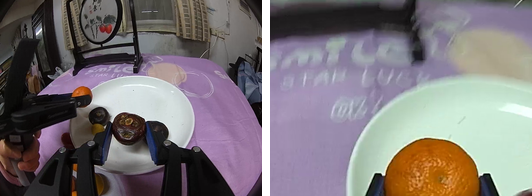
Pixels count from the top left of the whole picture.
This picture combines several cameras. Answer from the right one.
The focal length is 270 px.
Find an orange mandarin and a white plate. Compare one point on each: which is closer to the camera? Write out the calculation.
Orange mandarin: at (432, 186), depth ≈ 10.4 cm
White plate: at (501, 131), depth ≈ 26.9 cm
Depths: 10.4 < 26.9
Answer: orange mandarin
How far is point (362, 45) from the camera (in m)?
0.377
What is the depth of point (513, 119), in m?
0.277
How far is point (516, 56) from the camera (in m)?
0.379
